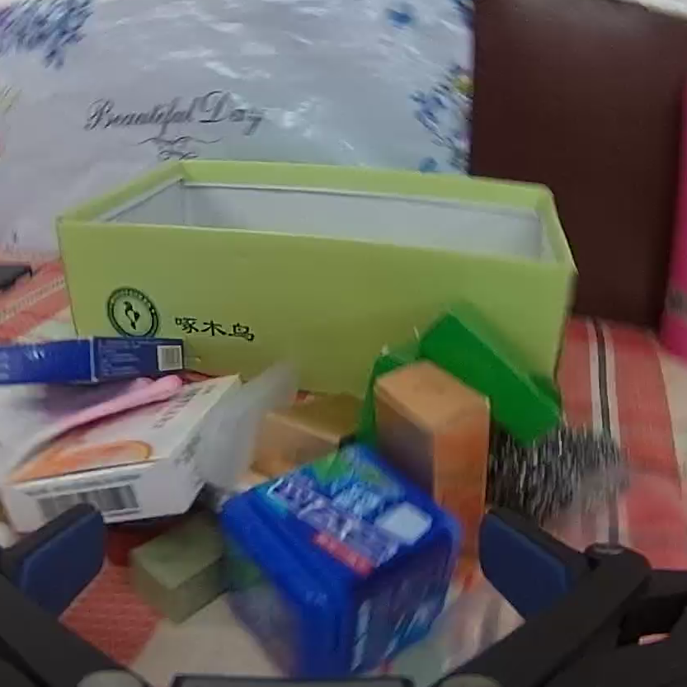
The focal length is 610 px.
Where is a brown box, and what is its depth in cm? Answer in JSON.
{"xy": [432, 425], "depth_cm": 17.6}
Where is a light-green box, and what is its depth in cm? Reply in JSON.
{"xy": [257, 265], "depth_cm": 29.6}
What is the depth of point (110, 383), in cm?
24.8
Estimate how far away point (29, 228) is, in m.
0.569
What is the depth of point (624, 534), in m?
0.229
